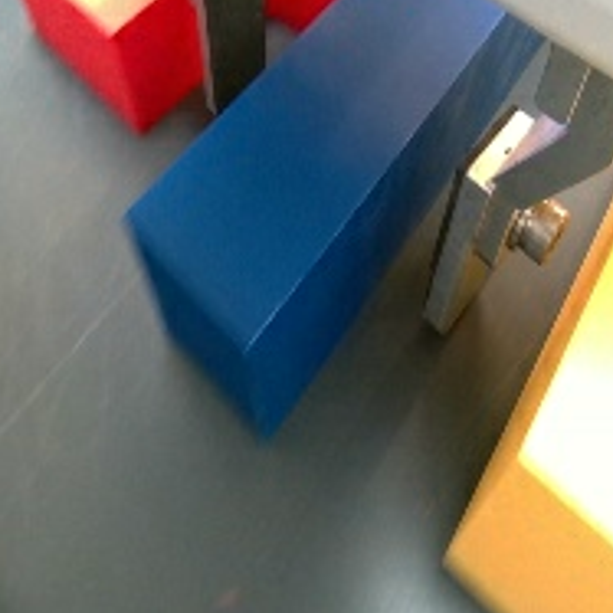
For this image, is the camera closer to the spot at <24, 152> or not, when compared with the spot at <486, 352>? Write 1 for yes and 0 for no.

0

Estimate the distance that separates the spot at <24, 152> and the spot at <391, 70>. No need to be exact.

~12 cm

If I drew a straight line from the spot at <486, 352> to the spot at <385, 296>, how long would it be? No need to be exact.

~3 cm

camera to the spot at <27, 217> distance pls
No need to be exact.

~15 cm

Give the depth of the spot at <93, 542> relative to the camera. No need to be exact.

~12 cm

